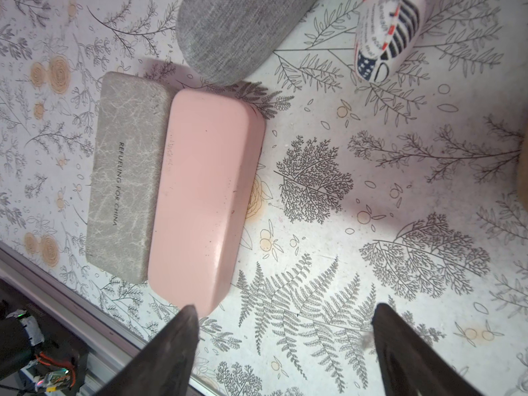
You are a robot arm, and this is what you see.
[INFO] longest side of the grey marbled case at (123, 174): 6.6 in
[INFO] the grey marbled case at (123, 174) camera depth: 7.8 in
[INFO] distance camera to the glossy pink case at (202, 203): 6.7 in
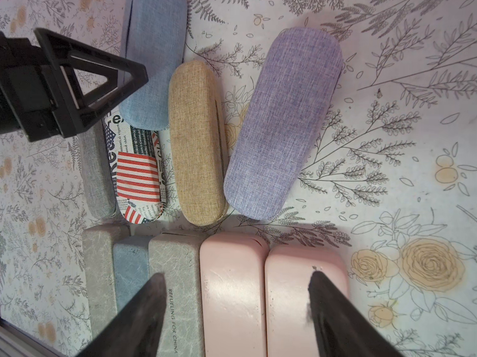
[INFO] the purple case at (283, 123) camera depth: 7.1 in
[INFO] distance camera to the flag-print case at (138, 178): 10.0 in
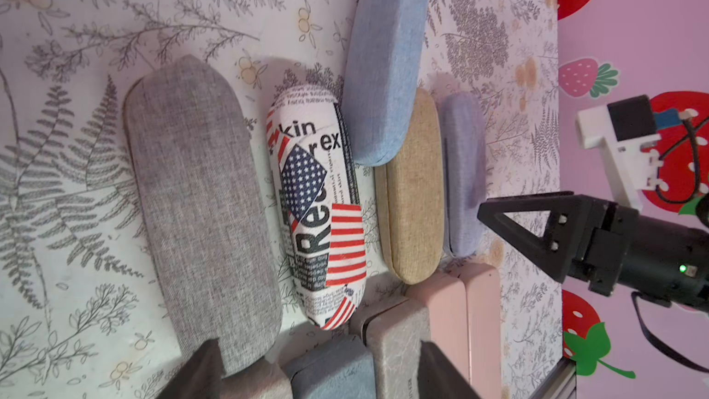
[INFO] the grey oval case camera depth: 6.2 in
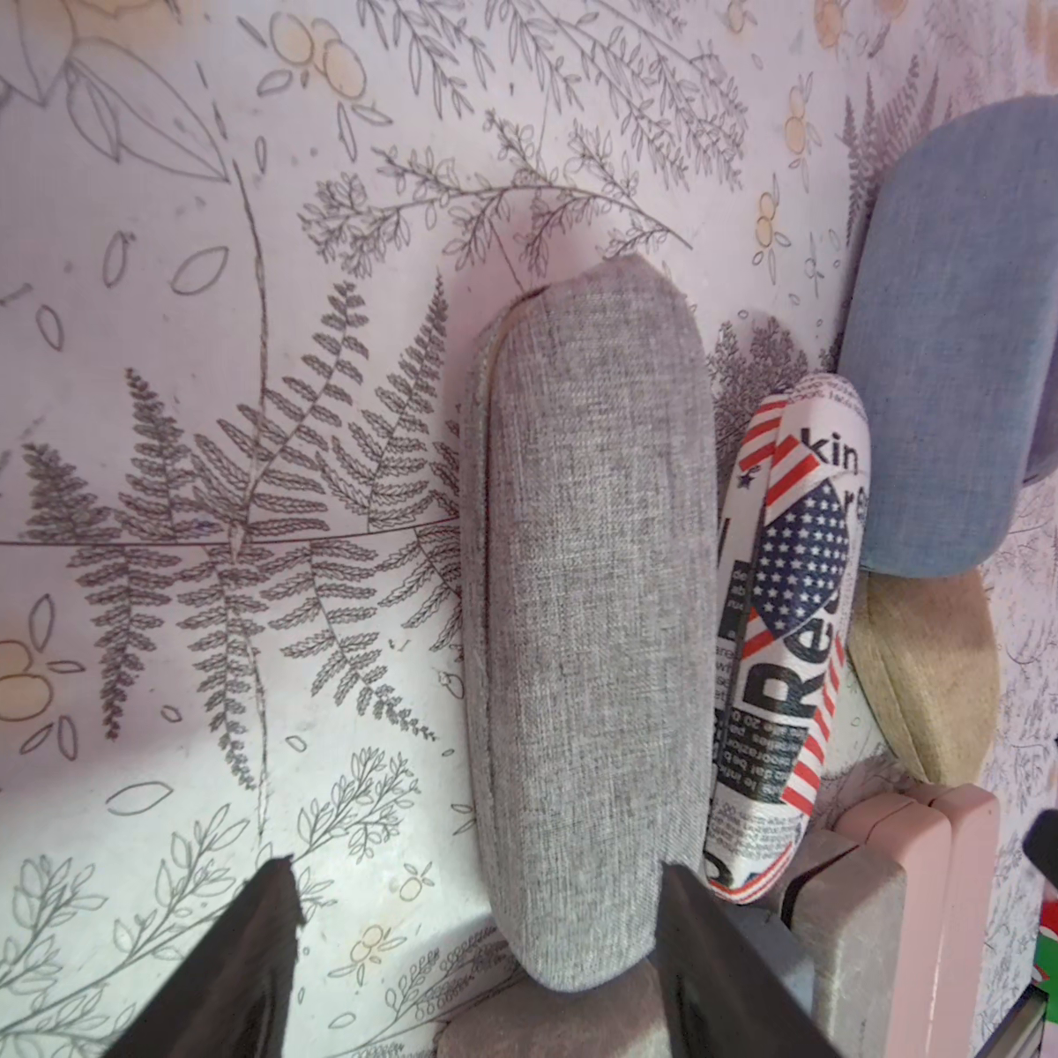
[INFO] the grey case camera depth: 5.1 in
